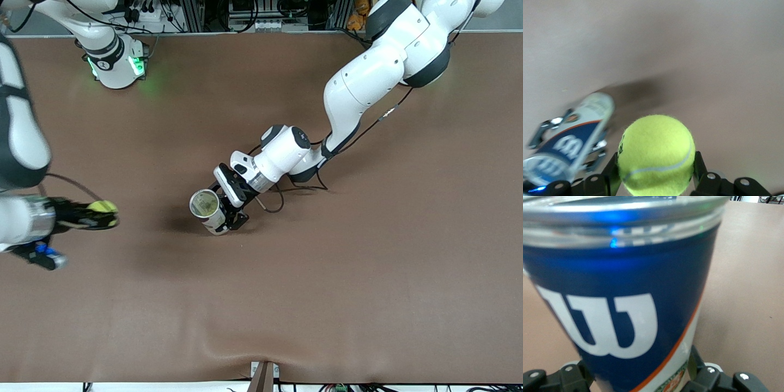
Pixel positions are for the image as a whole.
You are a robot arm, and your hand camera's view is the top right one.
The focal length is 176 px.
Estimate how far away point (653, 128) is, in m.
0.141
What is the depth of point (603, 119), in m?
0.395
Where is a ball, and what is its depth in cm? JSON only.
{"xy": [655, 156], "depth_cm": 12.6}
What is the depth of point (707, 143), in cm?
50.6
